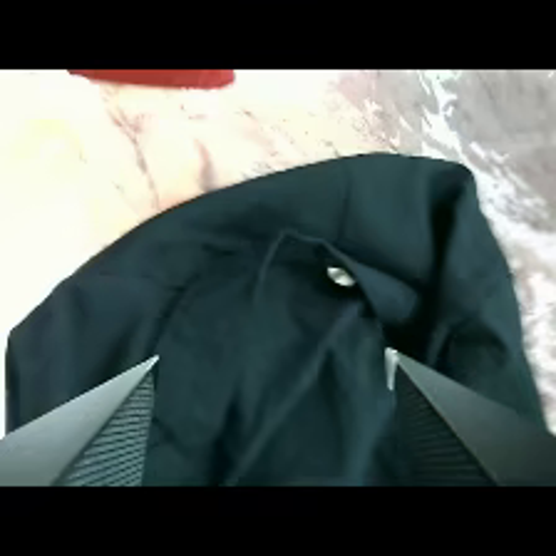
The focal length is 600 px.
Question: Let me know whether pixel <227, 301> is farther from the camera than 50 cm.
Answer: no

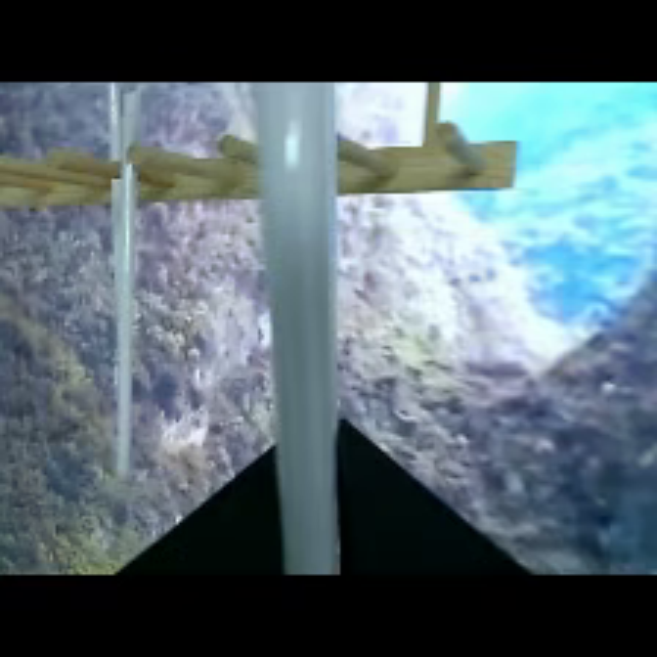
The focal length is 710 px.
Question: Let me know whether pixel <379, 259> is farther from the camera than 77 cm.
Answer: no

